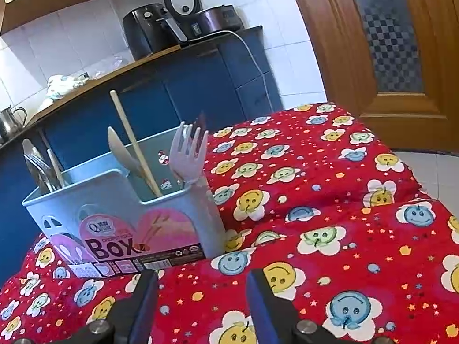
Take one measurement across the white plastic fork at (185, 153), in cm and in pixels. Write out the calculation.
Actual size ≈ 2.6 cm
Endpoints: (169, 150), (205, 157)
Size in pixels = √((205 − 169)² + (157 − 150)²) = 37 px
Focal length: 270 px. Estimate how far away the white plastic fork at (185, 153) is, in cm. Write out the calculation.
Depth = focal length × actual size ÷ size in pixels = 270 × 2.6 ÷ 37 = 19.0 cm
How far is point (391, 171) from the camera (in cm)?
22.7
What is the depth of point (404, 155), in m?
1.093
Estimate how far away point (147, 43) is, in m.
1.046
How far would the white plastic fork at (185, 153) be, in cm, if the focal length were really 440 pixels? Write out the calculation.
Depth = focal length × actual size ÷ size in pixels = 440 × 2.6 ÷ 37 = 30.9 cm
